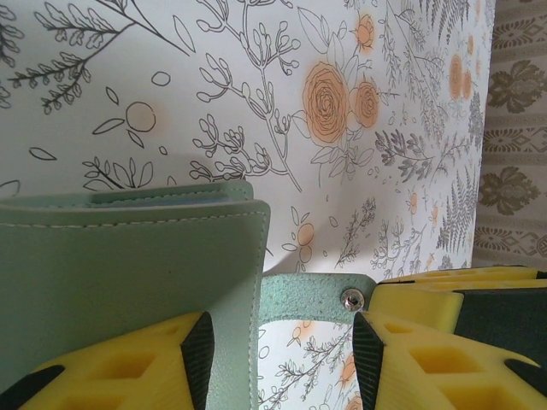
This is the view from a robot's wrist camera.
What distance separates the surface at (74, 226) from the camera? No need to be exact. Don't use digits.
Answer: Seven centimetres
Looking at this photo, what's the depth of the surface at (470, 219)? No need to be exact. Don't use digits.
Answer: Forty-one centimetres
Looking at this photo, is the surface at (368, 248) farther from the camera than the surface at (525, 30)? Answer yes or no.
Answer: No
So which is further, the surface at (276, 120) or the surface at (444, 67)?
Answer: The surface at (444, 67)
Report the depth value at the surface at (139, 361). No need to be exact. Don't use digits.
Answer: Seven centimetres
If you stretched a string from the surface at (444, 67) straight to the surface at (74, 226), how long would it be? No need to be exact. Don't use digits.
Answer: Thirty-one centimetres
